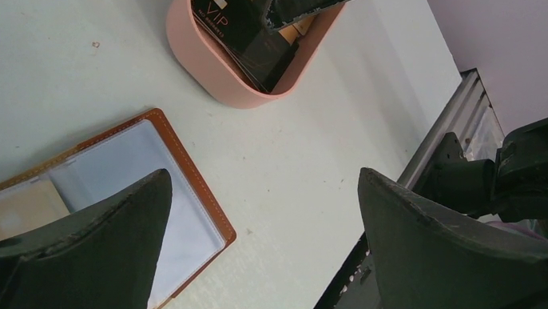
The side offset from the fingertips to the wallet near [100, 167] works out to 9.1 cm left.
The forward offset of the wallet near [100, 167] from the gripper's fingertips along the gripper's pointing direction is 2.5 cm.
